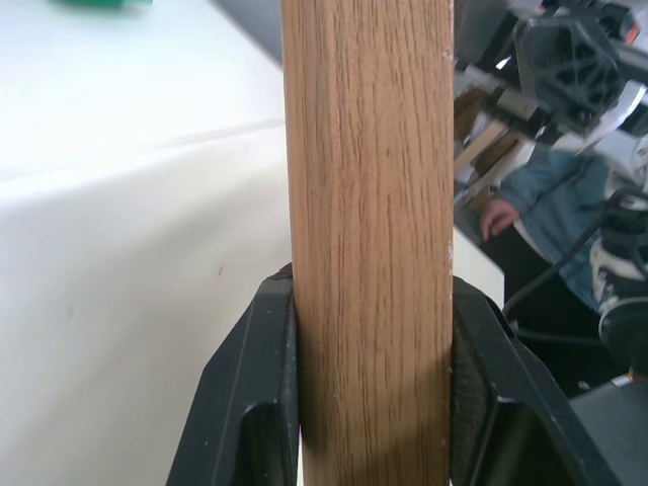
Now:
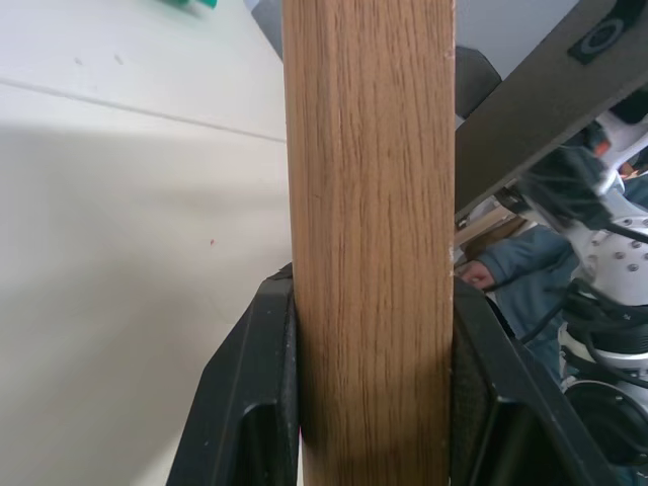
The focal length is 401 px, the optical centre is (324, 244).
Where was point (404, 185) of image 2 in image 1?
moved
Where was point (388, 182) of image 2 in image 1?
moved
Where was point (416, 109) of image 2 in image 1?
moved
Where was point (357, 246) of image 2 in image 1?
moved
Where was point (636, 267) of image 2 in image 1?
out of view
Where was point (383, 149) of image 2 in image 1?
moved
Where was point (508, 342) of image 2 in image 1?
on the gripper
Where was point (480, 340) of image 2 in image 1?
on the gripper
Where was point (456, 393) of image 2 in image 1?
on the gripper
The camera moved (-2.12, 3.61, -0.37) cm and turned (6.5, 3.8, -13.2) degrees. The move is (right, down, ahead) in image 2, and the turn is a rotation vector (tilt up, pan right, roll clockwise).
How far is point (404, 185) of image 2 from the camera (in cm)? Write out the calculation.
In image 1: it moved, so can't triangulate
Estimated depth ≈ 7.0 cm
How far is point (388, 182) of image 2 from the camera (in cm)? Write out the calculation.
In image 1: it moved, so can't triangulate
Estimated depth ≈ 7.0 cm
